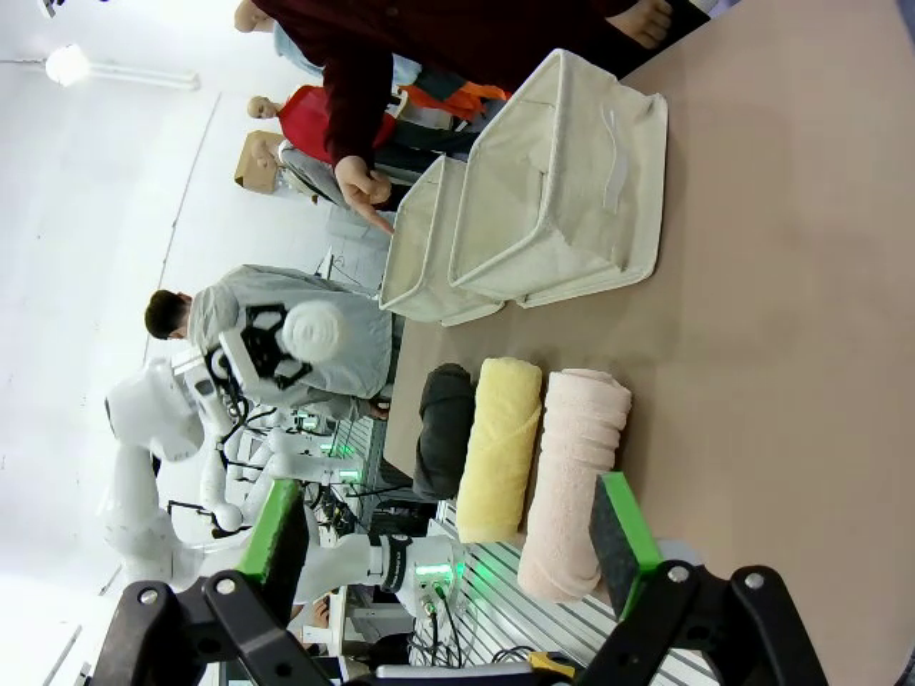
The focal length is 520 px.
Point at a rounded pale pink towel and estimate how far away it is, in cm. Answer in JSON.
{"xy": [589, 406], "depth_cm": 44.8}
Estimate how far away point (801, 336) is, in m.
0.313
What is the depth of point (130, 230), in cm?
417.5
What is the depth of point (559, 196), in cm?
43.4
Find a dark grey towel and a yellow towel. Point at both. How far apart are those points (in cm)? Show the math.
Dark grey towel: pixel (446, 406), depth ≈ 78.1 cm
Yellow towel: pixel (501, 450), depth ≈ 58.8 cm
Offset across the image ≈ 7.4 cm
Depth offset = 78.1 − 58.8 = 19.3 cm
Total distance = √(offset across the image² + depth offset²) = √(7.4² + 19.3²) = 20.7 cm
